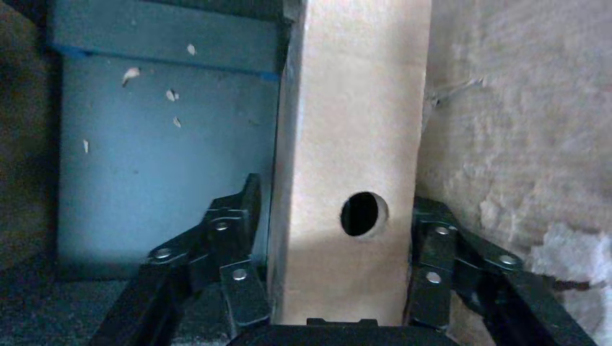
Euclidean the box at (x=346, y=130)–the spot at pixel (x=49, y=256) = 272 millimeters
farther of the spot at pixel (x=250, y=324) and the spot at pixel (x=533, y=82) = the spot at pixel (x=533, y=82)
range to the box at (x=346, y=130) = 115 millimeters
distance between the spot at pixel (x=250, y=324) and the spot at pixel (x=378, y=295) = 61 millimeters
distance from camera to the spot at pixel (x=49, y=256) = 249 millimeters
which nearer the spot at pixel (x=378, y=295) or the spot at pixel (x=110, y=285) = the spot at pixel (x=378, y=295)
